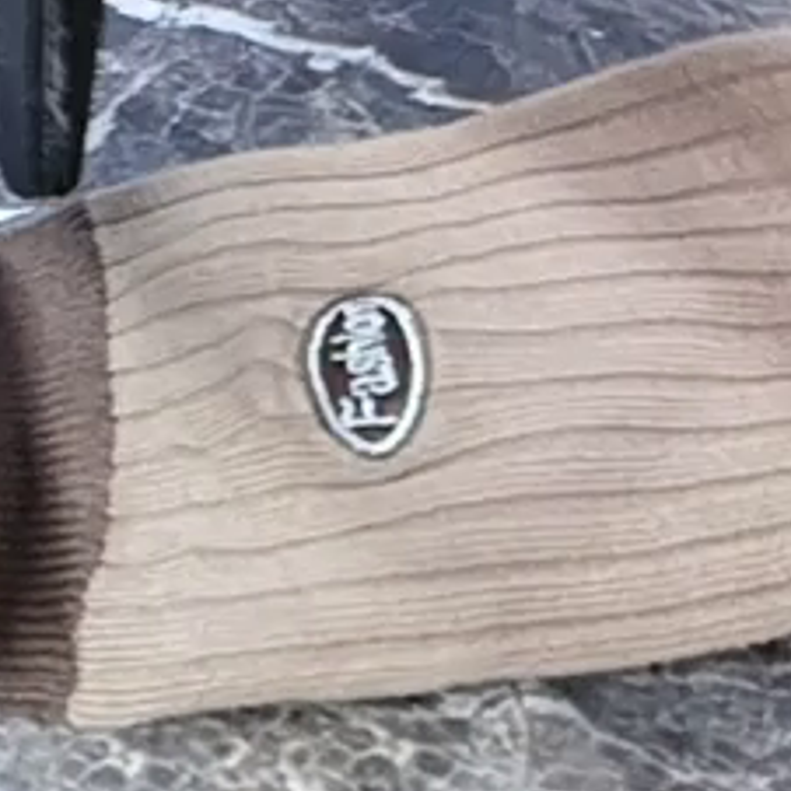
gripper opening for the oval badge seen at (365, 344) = 1.3 centimeters
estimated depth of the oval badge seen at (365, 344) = 13.7 centimeters
